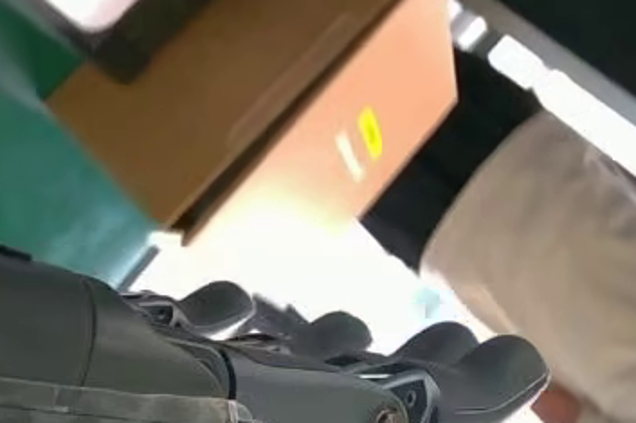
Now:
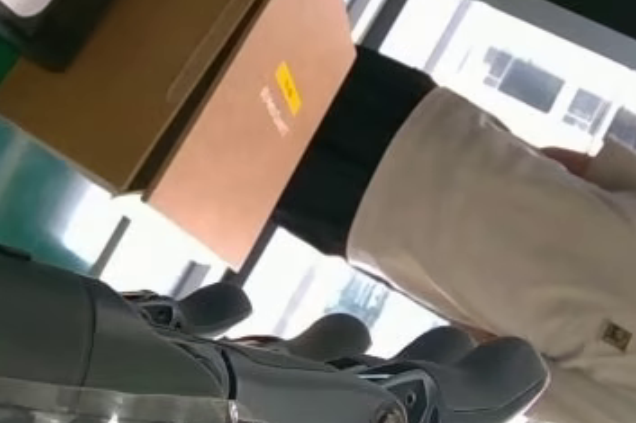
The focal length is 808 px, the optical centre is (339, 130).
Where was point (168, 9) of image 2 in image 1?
[250, 38]
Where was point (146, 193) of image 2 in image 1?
[189, 237]
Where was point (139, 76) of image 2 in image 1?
[206, 106]
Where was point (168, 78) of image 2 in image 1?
[236, 114]
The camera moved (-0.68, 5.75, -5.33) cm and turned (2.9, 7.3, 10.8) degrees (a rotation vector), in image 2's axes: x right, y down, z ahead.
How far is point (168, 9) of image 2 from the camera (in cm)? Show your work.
In image 1: (250, 38)
Lens distortion: small
Without the rotation = (250, 38) rotated by (-2.9, -7.3, -10.8) degrees = (133, 106)
Shift in y = 106 - 9 = 97 px
Pixels from centre = 106 - 130 = -24 px
Depth = (focal length * move down - pixels from centre * move ahead) / shift = (808 * 5.75 - (-24) * (-5.33)) / 97 = (4646 - 127.92) / 97 = 4518.08 / 97 = 46.6 cm
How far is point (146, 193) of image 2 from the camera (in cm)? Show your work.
In image 1: (189, 237)
Lens distortion: small
Without the rotation = (189, 237) rotated by (-2.9, -7.3, -10.8) degrees = (106, 320)
Shift in y = 320 - 193 = 127 px
Pixels from centre = 320 - 130 = 190 px
Depth = (focal length * move down - pixels from centre * move ahead) / shift = (808 * 5.75 - 190 * (-5.33)) / 127 = (4646 - (-1012.7)) / 127 = 5658.7 / 127 = 44.6 cm
